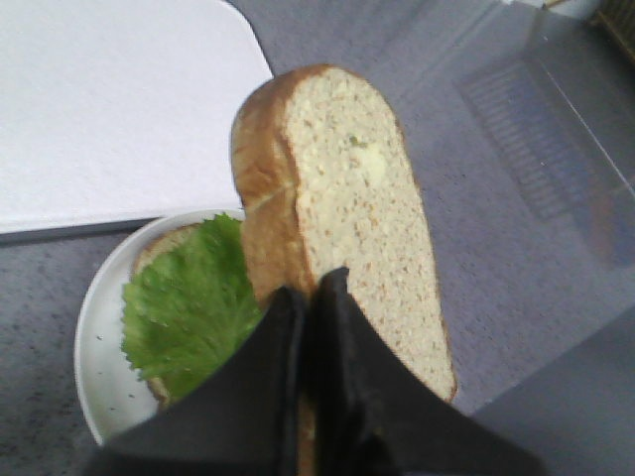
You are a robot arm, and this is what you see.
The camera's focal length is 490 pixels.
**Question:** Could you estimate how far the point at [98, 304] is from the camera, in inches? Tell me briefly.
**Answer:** Roughly 10.3 inches from the viewpoint.

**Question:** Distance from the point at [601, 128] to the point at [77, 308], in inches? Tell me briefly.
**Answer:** Roughly 37.6 inches in a straight line.

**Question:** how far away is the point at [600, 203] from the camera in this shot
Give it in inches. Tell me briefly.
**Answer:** 29.1 inches, roughly.

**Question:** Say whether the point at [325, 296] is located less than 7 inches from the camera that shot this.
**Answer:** yes

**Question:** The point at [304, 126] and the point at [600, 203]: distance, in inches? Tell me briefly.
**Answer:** 29.6 inches

